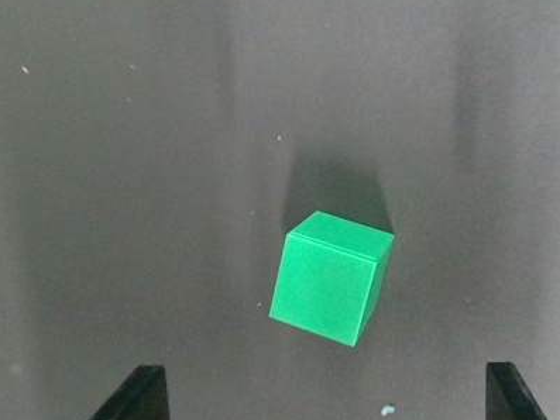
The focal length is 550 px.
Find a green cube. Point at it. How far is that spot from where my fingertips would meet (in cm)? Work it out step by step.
Where the fingertips would meet: pixel (328, 400), depth ≈ 16.4 cm
Green cube: pixel (335, 258), depth ≈ 19.3 cm
Ahead = object depth - fingertip depth = 19.3 - 16.4 = 2.9 cm
Right of the fingertips ≈ 0.1 cm
Down from the fingertips ≈ -3.9 cm
Total distance = √(ahead² + right² + down²) = √(2.9² + 0.1² + (-3.9)²) = 4.9 cm
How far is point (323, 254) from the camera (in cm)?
19.4
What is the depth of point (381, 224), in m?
0.22
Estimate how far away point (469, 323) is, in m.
0.22
